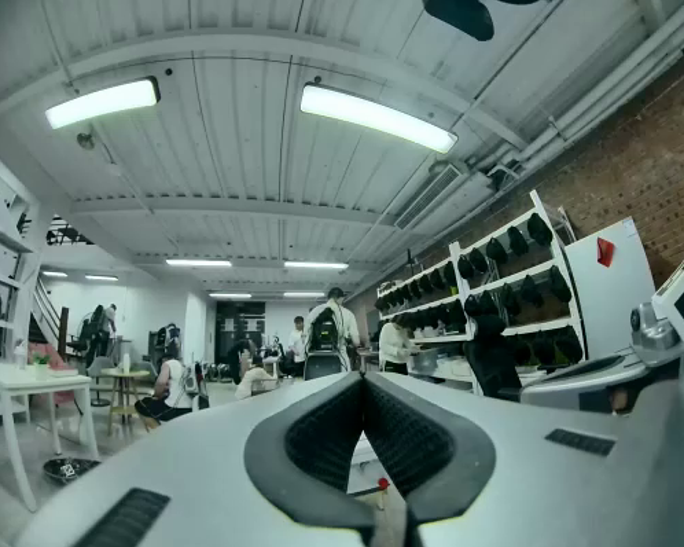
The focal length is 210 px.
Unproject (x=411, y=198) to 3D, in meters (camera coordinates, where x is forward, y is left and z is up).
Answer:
(2.930, -1.039, 1.142)

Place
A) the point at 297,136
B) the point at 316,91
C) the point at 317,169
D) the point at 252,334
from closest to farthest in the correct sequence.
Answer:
the point at 316,91 < the point at 297,136 < the point at 317,169 < the point at 252,334

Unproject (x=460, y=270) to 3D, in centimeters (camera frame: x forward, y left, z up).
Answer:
(203.1, -127.8, 3.6)

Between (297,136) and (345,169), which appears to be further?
(345,169)

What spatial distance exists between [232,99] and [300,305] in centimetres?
503.2

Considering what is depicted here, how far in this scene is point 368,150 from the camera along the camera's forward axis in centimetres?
211.4

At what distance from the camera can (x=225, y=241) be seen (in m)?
3.865

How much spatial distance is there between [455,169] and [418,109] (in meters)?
0.792

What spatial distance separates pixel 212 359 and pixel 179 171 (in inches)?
189.43

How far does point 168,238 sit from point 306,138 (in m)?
3.463

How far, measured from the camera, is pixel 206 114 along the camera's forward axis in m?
1.505

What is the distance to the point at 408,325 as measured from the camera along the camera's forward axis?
2896 mm

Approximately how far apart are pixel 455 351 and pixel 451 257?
4.158ft

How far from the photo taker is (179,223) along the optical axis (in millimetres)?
3081

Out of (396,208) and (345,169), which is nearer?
(345,169)

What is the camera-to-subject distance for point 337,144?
2031 mm

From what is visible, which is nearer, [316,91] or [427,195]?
[316,91]

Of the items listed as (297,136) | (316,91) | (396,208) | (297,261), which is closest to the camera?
(316,91)

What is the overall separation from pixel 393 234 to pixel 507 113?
2837 millimetres

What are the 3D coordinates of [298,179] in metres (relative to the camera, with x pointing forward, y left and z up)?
(2.508, 0.564, 1.198)

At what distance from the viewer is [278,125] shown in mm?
1761

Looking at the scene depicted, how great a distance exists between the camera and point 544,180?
1614 millimetres

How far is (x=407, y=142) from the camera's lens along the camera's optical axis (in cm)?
198.1
